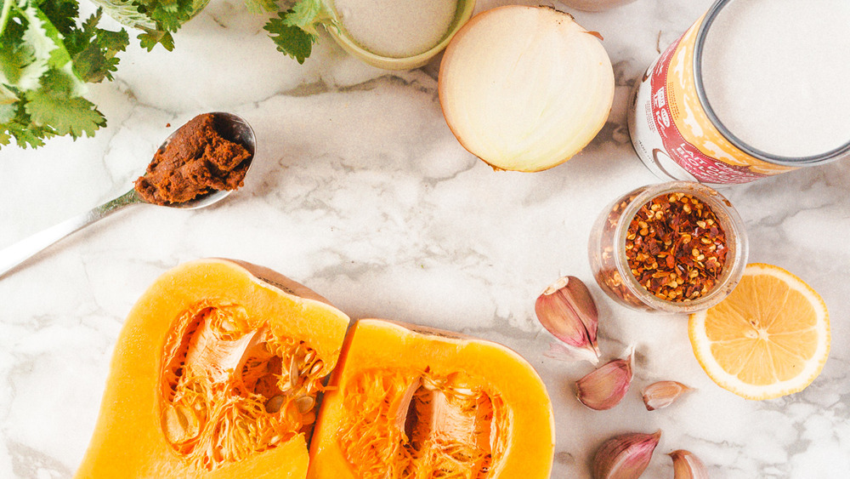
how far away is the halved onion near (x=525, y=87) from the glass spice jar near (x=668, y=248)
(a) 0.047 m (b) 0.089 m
b
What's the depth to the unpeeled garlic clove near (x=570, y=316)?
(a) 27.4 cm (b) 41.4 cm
a
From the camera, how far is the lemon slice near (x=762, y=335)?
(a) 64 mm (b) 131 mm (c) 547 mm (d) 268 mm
d
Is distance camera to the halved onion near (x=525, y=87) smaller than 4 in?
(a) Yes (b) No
b
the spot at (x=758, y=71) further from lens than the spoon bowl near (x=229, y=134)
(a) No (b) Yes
a
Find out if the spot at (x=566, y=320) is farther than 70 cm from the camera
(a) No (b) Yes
a
